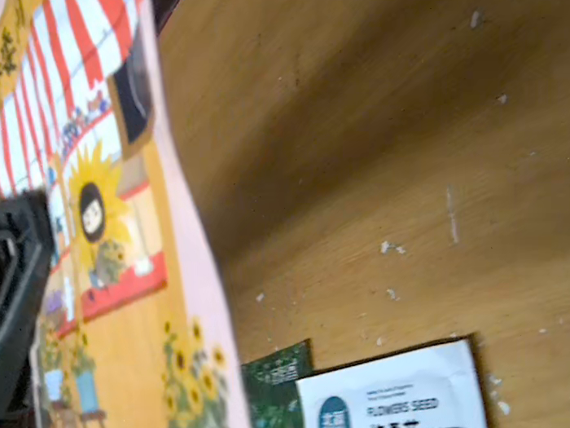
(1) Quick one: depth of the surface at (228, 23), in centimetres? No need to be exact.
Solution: 53 centimeters
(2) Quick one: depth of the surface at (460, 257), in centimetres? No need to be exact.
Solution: 28 centimeters
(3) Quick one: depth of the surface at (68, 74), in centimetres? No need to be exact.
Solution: 10 centimeters
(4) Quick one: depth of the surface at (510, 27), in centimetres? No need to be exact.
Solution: 28 centimeters
